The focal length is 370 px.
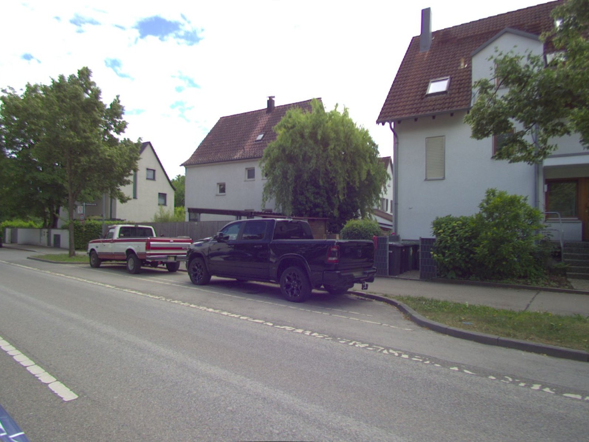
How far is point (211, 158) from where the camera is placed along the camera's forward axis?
2606 centimetres

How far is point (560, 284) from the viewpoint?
9499mm

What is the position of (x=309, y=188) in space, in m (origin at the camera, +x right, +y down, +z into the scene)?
(0.73, -1.54, 17.89)

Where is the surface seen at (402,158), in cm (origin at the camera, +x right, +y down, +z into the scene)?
(435, -244, 1509)

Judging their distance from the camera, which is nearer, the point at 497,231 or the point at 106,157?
the point at 497,231

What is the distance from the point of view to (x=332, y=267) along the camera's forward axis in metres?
7.83

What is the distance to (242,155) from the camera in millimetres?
24499

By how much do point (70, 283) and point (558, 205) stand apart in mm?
17225

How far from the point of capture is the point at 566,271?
11.0 meters

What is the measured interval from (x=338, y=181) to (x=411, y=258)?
580 centimetres

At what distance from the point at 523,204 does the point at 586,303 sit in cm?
318

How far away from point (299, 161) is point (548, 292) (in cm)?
1073

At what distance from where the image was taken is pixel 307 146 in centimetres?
1705

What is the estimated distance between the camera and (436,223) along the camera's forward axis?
11.7 m

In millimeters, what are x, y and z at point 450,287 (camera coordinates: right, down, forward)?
(4136, 1732, 10015)

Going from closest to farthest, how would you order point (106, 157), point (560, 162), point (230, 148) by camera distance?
point (560, 162) → point (106, 157) → point (230, 148)

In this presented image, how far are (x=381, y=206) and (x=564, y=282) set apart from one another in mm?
10916

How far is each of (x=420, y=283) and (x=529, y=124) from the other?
5.61 m

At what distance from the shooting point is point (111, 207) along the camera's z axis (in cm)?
3706

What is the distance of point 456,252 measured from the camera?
418 inches

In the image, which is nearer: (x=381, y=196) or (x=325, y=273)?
(x=325, y=273)

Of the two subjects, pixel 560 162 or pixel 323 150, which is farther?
pixel 323 150

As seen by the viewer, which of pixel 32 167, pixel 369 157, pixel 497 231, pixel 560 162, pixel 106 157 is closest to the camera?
pixel 497 231
